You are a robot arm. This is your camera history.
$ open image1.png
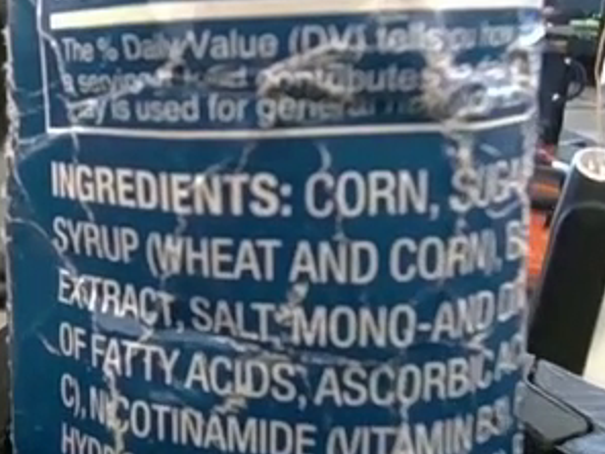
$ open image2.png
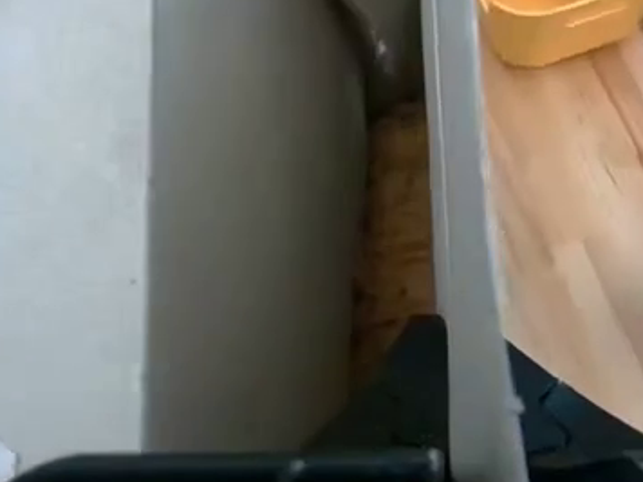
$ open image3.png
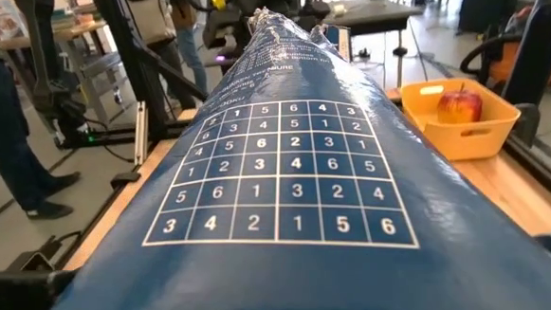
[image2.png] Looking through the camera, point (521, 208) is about 16.1 inches away.
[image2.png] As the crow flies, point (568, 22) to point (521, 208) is 5.3 inches.
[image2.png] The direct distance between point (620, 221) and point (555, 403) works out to 14.6 inches.
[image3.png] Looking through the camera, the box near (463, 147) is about 20.5 inches away.
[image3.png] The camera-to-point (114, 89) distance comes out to 126.1 inches.
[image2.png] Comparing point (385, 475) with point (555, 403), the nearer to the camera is point (385, 475).
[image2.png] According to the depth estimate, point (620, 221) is 15.3 inches from the camera.
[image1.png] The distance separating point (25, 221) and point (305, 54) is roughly 1.1 inches.
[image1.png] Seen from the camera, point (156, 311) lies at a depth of 2.2 inches.
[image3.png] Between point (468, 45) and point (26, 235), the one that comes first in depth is point (26, 235).
